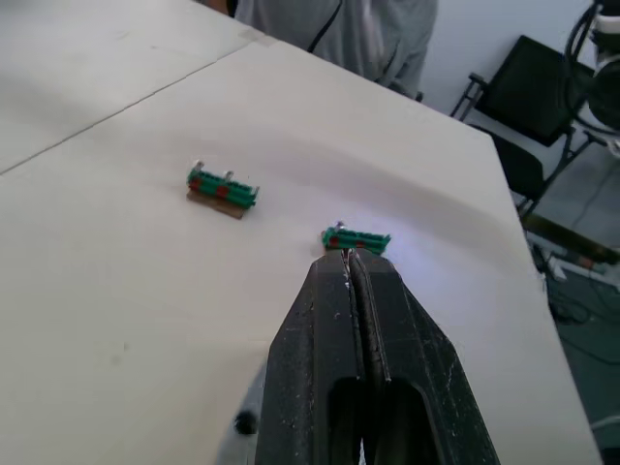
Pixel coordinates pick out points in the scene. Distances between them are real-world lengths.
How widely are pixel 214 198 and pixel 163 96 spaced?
169 mm

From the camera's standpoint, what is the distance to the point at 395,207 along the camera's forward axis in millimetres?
353

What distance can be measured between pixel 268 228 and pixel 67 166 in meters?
0.141

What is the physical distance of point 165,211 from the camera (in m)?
0.253

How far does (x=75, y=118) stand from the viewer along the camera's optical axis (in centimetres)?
29.9

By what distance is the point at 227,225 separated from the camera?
262 millimetres

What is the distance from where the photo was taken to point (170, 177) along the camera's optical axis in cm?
28.0

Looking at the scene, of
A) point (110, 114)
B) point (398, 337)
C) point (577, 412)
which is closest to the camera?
point (398, 337)

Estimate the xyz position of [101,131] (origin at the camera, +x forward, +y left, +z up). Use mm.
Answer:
(296, 164, 78)

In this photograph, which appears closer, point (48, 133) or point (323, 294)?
point (323, 294)

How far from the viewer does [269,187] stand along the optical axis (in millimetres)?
311

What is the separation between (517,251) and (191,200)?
0.313 metres

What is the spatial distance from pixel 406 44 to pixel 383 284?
94.0 centimetres

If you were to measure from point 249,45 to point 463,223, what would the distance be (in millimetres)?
450

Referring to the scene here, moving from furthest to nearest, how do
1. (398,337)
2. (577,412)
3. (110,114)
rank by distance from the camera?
(110,114) → (577,412) → (398,337)

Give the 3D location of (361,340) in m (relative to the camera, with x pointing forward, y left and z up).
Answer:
(0.066, -0.009, -0.019)

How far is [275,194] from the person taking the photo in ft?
1.008

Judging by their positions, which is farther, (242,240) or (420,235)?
(420,235)

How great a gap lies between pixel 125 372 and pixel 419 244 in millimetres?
238

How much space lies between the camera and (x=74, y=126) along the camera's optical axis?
291 millimetres

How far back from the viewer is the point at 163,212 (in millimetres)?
251

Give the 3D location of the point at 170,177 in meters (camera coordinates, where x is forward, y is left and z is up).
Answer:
(0.281, 0.103, 0.039)
